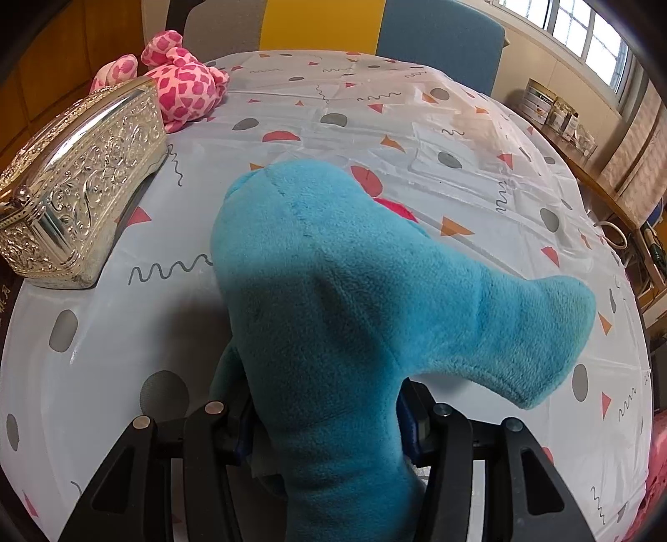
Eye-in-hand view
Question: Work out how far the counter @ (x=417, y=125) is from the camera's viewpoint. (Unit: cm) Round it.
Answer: It's about 25 centimetres away.

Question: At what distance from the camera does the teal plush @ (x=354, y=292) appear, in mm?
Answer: 67 millimetres or so.

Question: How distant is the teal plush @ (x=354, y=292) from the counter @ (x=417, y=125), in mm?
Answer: Close to 289 millimetres.

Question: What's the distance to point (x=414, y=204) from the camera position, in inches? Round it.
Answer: Maybe 7 inches.

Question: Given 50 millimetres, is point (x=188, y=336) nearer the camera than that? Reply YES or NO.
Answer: NO

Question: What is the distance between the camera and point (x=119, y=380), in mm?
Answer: Roughly 99 millimetres.

